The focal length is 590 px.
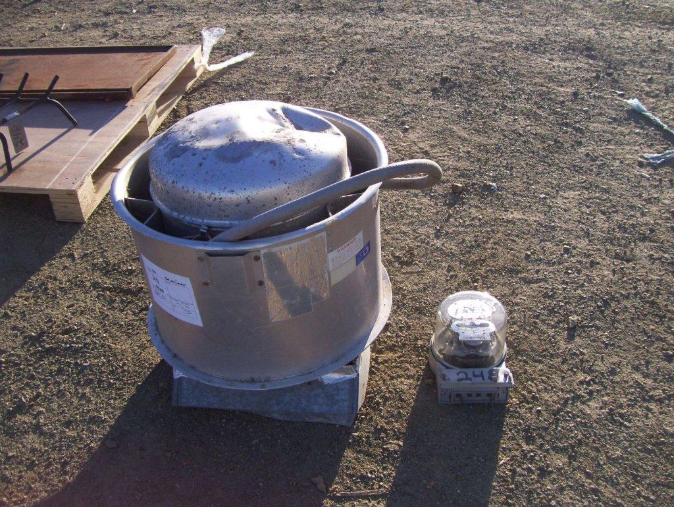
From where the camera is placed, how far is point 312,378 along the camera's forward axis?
2.09 m

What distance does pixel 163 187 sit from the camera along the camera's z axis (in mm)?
1881

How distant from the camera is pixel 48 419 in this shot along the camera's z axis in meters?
2.40

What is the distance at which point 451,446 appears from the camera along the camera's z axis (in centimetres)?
223

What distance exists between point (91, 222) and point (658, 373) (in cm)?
303

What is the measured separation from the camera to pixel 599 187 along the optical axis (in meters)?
3.55

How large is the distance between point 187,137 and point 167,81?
2633 millimetres

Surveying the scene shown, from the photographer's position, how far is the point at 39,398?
2.48 m

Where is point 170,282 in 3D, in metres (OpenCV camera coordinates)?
(-0.54, 0.09, 1.90)

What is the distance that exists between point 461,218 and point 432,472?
1617mm

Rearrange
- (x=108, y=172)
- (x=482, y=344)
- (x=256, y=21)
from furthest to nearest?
(x=256, y=21) > (x=108, y=172) > (x=482, y=344)

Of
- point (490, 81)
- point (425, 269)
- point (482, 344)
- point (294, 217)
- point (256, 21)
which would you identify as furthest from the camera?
point (256, 21)

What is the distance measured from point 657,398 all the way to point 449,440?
88 centimetres

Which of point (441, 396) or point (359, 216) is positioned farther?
point (441, 396)

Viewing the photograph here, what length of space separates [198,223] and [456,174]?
7.32 ft

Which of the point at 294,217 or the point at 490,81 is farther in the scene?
the point at 490,81

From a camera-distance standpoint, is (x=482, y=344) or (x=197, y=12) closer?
(x=482, y=344)

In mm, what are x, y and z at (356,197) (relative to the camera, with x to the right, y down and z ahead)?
(68, -196, 2047)

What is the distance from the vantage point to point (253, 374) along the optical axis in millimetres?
2064

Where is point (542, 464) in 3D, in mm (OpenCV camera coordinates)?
(763, 783, 2178)

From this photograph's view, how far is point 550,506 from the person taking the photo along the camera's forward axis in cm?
206

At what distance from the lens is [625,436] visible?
225 centimetres

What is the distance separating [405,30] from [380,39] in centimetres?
32
